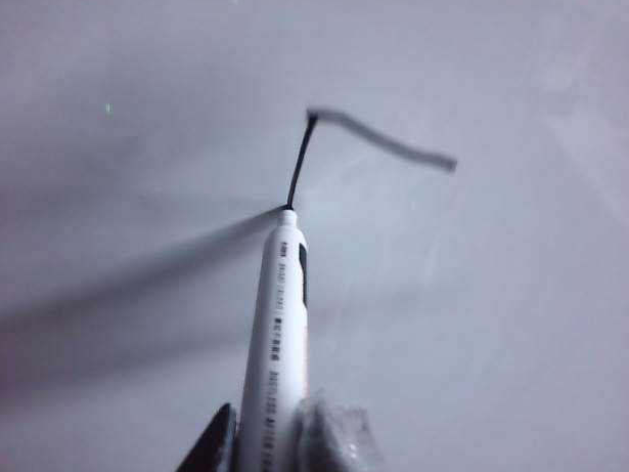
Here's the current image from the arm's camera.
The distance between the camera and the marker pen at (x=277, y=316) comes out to 0.127 metres.
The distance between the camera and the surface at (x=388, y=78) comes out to 0.152 metres.
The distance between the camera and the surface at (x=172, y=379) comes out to 0.254 metres.
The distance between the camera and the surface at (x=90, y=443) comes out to 0.306 metres.
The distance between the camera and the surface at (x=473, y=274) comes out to 0.182 metres.
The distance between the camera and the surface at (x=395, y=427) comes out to 0.238 metres.
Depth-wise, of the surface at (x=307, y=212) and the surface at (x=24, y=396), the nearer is the surface at (x=307, y=212).
